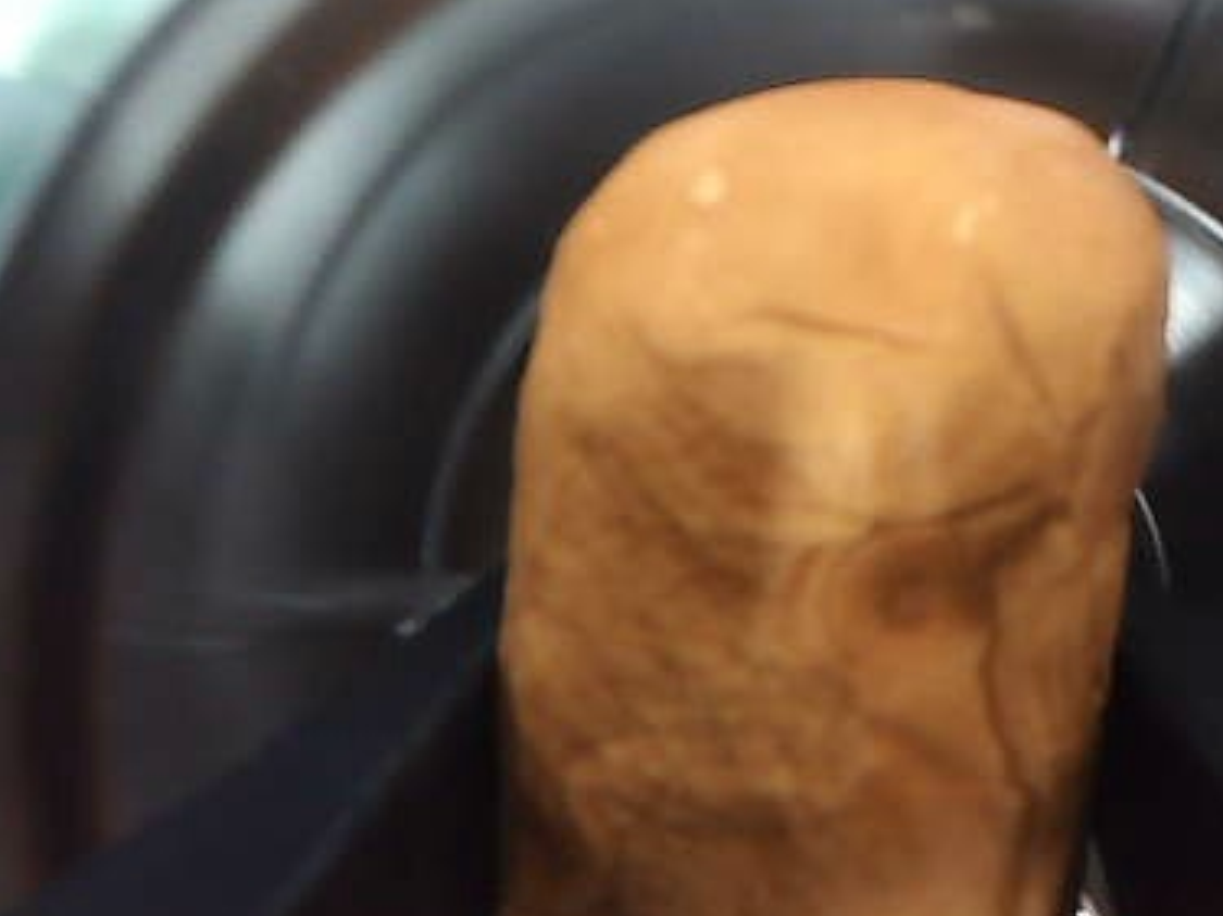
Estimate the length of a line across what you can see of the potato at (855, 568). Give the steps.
Real size ≈ 4.3 cm
Endpoints: (506, 541), (1124, 589)
Size in the image = sqrt((1124 - 506)^2 + (589 - 541)^2) = 620 px
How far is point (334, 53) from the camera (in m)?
0.129
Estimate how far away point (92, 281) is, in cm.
12.4
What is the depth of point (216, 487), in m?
0.131
